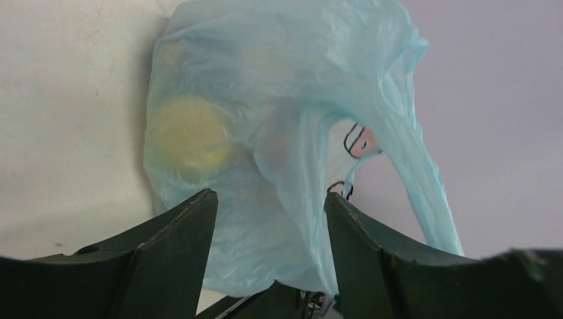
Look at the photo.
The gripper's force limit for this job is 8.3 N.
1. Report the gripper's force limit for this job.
The gripper's force limit is 8.3 N.
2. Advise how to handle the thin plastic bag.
Grip it gently to avoid tearing.
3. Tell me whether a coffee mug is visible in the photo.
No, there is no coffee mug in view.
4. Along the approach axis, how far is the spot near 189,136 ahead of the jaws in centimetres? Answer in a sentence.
The axial distance from the jaws to the spot near 189,136 is 9.8cm.
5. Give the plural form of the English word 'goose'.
The plural of 'goose' is 'geese'.
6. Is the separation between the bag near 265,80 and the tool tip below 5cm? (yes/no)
No
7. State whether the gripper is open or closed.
The gripper is open, with a gap between its two fingers.
